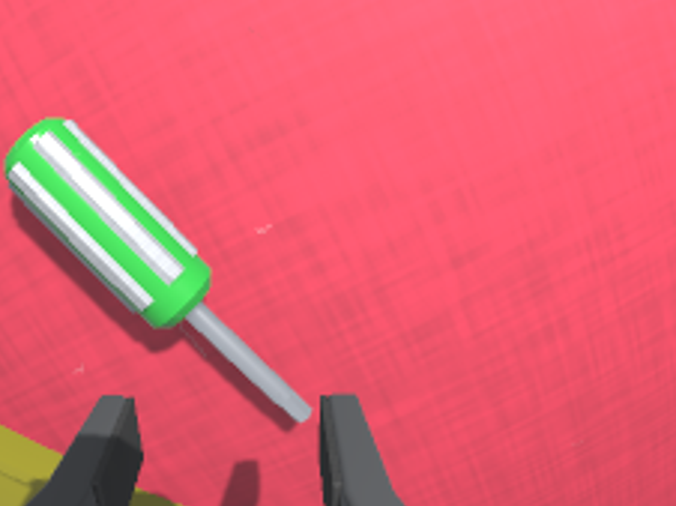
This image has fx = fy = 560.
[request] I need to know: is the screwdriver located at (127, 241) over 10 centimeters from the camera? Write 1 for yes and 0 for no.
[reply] 1
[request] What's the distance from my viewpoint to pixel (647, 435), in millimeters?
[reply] 212
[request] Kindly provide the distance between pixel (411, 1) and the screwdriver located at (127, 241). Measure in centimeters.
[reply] 10.6
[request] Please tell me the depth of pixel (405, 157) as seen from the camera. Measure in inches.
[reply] 6.6
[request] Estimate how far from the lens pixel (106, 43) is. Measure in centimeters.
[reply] 14.7
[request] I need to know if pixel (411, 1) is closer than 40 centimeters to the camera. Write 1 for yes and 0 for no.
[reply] 1
